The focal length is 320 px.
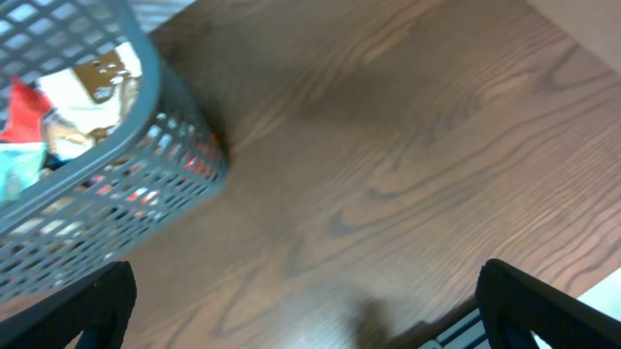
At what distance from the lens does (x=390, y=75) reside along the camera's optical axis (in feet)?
1.731

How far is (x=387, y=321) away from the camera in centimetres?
43.3

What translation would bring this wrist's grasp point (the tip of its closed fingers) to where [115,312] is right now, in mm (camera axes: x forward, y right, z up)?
(-8, -53, -4)

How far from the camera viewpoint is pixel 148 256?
0.520 meters

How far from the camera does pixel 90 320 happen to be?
7.3 centimetres

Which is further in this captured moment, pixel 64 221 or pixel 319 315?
pixel 319 315

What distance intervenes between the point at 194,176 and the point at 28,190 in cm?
17.8

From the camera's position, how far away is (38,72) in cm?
43.2

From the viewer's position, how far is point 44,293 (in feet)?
1.579

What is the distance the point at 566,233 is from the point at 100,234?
0.615 meters

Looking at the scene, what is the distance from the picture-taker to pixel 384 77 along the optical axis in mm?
528

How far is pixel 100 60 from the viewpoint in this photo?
0.456 meters

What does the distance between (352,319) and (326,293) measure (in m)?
0.050

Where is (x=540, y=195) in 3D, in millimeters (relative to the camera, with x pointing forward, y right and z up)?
(438, 328, -31)

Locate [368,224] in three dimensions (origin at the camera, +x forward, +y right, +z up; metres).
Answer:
(0.471, 0.090, -0.077)

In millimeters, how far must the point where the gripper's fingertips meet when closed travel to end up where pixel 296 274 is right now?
394

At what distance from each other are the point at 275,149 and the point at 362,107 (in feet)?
0.530

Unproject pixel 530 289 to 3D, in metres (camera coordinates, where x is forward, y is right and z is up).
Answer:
(0.066, 0.047, -0.025)

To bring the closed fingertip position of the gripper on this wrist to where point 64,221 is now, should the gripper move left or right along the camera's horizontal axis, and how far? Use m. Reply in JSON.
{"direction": "left", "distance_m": 0.250}

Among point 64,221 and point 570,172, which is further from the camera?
point 570,172

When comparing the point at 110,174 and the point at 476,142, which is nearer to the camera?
the point at 110,174

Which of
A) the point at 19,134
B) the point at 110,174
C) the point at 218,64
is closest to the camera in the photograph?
the point at 110,174

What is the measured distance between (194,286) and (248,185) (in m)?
0.180

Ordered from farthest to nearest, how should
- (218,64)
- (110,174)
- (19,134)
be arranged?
1. (218,64)
2. (19,134)
3. (110,174)

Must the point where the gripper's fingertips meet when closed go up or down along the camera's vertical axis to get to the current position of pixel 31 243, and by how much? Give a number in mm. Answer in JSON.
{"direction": "down", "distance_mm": 42}

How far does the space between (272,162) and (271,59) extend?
7.83 inches

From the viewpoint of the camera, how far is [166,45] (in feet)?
2.082
